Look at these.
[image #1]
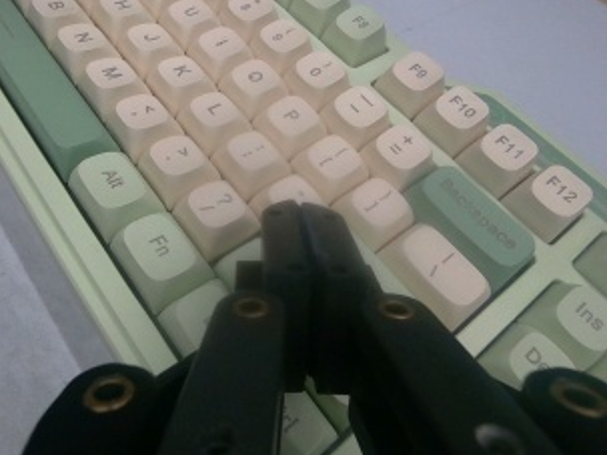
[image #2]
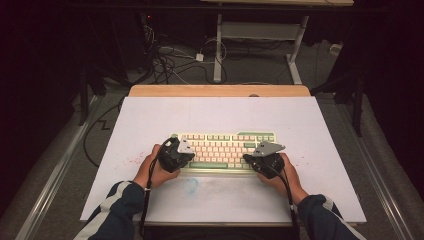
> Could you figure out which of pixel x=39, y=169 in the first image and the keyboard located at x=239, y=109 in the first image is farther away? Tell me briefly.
I think the keyboard located at x=239, y=109 in the first image.
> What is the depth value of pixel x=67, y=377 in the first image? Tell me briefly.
Its depth is about 10.6cm.
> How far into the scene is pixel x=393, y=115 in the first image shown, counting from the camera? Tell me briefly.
Close to 14.4cm.
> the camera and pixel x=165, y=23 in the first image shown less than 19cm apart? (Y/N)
Y
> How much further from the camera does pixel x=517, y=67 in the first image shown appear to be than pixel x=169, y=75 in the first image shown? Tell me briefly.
Estimated 10.7cm.
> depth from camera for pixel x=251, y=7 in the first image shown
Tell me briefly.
15.1cm, roughly.
